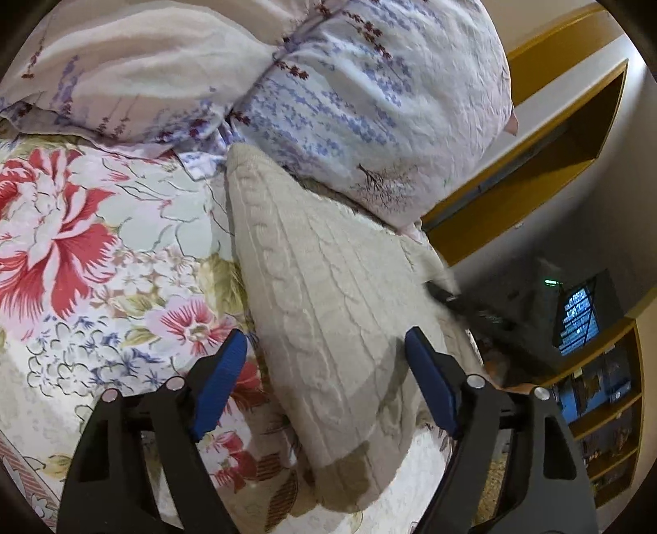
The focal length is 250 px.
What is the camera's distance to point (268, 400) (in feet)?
0.414

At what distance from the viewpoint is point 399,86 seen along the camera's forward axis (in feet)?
0.701

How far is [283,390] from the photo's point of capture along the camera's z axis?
11.0 cm

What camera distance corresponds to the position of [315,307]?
0.398 ft

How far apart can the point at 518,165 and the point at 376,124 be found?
5.392 feet

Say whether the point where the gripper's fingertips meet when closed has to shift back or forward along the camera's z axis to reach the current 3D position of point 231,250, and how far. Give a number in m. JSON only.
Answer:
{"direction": "forward", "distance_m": 0.033}

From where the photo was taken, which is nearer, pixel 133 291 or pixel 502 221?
pixel 133 291

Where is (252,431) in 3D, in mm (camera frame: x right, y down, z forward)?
(-39, 85, 108)

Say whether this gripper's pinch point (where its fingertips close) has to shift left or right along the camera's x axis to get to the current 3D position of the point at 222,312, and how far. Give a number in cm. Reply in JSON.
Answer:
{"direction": "left", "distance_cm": 6.1}

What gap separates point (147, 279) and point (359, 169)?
10.34 inches

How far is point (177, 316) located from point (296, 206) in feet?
0.336

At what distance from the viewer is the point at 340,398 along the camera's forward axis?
98mm

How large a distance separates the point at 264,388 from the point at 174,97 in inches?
7.63

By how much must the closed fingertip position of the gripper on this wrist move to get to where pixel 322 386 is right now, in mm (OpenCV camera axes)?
(-2, 17, -29)

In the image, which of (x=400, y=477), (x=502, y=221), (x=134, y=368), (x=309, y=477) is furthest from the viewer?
(x=502, y=221)

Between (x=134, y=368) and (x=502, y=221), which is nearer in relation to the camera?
(x=134, y=368)

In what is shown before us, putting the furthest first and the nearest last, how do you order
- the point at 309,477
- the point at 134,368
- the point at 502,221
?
the point at 502,221 → the point at 309,477 → the point at 134,368

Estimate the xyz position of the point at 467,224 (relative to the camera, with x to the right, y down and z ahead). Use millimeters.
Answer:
(955, -299, 1509)

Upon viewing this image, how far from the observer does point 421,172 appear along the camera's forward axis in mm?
329

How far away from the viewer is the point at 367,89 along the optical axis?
20.5cm

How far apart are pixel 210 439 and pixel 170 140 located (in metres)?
0.198

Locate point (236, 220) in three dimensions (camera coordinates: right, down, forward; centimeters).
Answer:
(-5.9, -3.1, 15.5)

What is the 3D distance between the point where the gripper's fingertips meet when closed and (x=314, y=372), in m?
0.029

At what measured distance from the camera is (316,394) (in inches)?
3.95

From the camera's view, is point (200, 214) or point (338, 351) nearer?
point (338, 351)

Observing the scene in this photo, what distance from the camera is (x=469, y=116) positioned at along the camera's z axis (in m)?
0.271

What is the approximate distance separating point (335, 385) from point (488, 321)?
0.541ft
